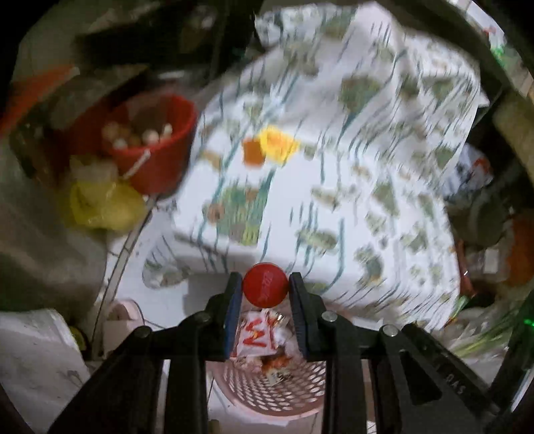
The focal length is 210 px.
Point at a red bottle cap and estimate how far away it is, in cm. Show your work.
Pixel: (265, 289)
Endpoints: (265, 262), (265, 308)
Apparent size = 308 − 262 = 46 px
Real size ≈ 2.9 cm
Depth = focal length × real size / apparent size = 210 × 2.9 / 46 = 13.2 cm
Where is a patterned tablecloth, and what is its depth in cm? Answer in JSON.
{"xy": [350, 187], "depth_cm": 29.2}
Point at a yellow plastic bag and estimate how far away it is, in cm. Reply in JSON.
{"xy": [103, 207], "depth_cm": 29.6}
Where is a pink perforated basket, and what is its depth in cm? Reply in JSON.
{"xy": [277, 394], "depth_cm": 29.2}
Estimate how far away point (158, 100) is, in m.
0.368
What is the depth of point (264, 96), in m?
0.285
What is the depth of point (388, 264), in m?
0.243
